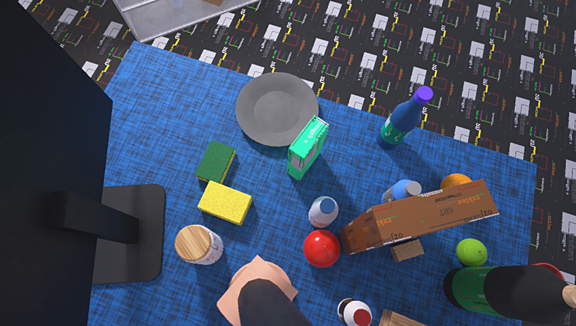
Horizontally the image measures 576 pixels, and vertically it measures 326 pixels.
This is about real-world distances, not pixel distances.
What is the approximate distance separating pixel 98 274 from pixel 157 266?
12.5 centimetres

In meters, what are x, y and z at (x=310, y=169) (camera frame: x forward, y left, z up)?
(0.825, -0.056, -0.016)

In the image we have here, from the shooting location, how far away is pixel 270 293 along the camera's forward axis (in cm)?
46.1

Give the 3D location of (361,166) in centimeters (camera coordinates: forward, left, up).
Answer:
(83.1, -18.2, -0.8)

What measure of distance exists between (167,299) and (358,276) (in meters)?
0.422

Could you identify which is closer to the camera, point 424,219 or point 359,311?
point 424,219

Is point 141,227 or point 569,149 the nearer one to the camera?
point 141,227

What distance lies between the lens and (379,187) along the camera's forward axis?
815 millimetres

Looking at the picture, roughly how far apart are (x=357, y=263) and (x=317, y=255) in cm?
12.2

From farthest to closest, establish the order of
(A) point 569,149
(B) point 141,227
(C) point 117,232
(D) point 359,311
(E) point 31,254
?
(A) point 569,149 → (B) point 141,227 → (C) point 117,232 → (D) point 359,311 → (E) point 31,254

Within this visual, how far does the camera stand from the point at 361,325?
23.75 inches

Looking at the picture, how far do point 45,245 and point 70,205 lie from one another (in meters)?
0.064

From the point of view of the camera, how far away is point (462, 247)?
73.2 centimetres

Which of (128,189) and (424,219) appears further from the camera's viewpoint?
(128,189)

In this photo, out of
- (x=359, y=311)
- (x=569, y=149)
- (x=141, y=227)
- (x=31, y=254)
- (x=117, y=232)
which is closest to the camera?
(x=31, y=254)

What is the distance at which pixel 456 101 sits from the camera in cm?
192.9

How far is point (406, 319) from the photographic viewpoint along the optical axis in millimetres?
668

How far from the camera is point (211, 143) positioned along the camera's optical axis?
0.810 meters

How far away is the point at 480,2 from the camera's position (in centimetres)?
216.9

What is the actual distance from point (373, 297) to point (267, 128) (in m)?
0.469

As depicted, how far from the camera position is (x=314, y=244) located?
69.8 cm

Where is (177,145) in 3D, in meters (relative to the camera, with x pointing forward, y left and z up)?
(0.837, 0.277, 0.043)

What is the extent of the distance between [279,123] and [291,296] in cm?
42.8
